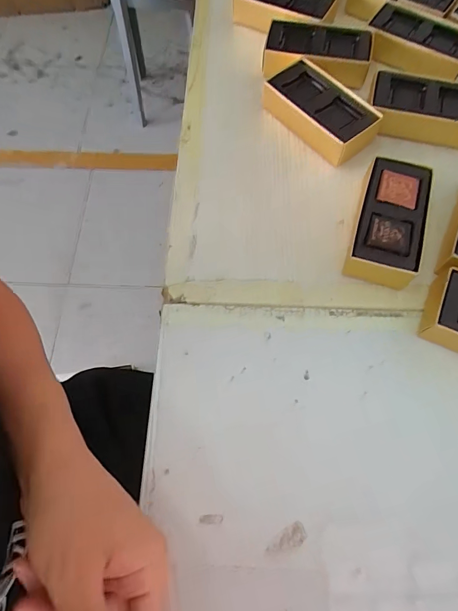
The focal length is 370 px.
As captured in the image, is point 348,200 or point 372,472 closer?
point 372,472

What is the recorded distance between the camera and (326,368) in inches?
11.67

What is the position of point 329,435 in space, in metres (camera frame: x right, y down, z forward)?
(0.076, 0.099, 0.279)

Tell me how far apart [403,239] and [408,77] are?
0.665 feet

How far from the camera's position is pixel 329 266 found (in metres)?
0.331

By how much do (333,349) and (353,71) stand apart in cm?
30.8

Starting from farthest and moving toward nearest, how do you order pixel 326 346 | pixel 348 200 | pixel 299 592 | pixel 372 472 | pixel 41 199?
1. pixel 41 199
2. pixel 348 200
3. pixel 326 346
4. pixel 372 472
5. pixel 299 592

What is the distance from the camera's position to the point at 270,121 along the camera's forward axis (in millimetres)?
408

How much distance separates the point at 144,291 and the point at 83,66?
1.160 metres

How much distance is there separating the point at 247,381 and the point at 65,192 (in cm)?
136.0

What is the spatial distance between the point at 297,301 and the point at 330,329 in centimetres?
3.6

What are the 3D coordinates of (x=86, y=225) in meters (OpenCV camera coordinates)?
(-0.531, -0.299, 1.371)

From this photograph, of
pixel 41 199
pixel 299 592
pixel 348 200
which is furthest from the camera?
pixel 41 199

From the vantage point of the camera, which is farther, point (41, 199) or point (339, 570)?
point (41, 199)

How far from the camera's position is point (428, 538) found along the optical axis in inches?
9.82

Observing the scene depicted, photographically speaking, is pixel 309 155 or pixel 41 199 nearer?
pixel 309 155

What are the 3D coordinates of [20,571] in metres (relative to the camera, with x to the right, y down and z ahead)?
(-0.106, 0.136, 0.188)

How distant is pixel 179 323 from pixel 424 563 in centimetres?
24.1

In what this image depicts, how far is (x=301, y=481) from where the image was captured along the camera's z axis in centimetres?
26.7

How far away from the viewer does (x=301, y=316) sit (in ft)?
1.027

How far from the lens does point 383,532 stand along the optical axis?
0.824 feet

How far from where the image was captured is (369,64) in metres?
0.391

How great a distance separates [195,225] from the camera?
1.140ft
